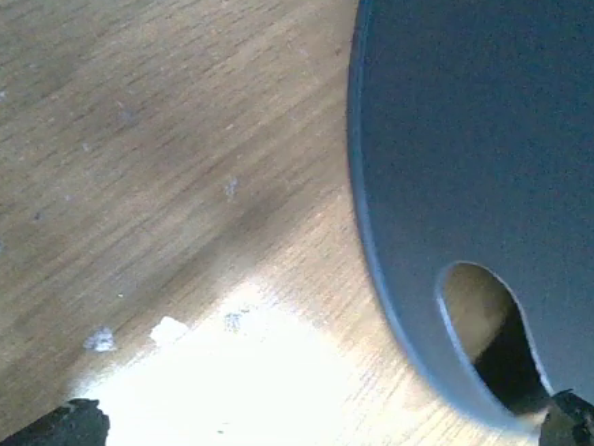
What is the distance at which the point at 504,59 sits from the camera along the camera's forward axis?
10.5 centimetres

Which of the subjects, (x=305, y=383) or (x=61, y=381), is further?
(x=305, y=383)

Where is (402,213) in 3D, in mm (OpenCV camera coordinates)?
(27, -2, 134)

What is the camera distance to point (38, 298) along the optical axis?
0.099 m

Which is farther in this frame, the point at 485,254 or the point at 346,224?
the point at 346,224

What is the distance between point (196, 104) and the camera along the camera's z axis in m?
0.114

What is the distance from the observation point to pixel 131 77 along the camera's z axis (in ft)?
0.348

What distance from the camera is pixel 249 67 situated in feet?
0.396

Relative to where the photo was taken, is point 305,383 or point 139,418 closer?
point 139,418

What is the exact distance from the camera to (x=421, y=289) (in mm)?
143

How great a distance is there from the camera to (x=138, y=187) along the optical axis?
4.27 inches

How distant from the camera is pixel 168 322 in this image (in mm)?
114

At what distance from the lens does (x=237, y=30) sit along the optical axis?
0.118 m

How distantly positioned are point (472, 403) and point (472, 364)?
0.056 feet

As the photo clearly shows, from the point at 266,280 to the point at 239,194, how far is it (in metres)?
0.022

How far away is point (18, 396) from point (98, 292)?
0.076 ft

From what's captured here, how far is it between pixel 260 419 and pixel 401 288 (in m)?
0.050

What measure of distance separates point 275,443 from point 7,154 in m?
0.089

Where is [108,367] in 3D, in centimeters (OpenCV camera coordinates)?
(-3.8, 2.9, 10.7)

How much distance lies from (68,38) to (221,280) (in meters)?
0.056

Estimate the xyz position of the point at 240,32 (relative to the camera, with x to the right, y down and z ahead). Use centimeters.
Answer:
(-1.2, -4.2, 11.9)
